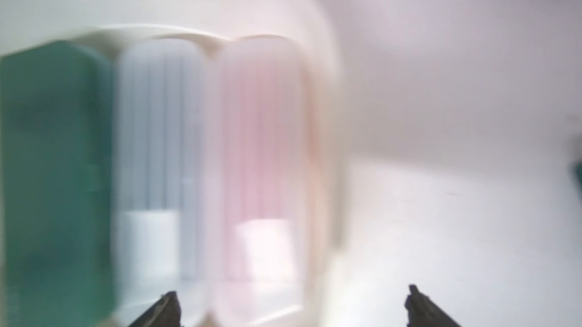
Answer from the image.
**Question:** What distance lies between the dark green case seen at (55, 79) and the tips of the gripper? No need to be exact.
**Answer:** The dark green case seen at (55, 79) is 9in away.

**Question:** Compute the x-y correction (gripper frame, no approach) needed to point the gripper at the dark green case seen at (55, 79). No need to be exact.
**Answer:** Aligning the claw with the dark green case seen at (55, 79) in the gripper's own frame takes 7in to the left and 3in up.

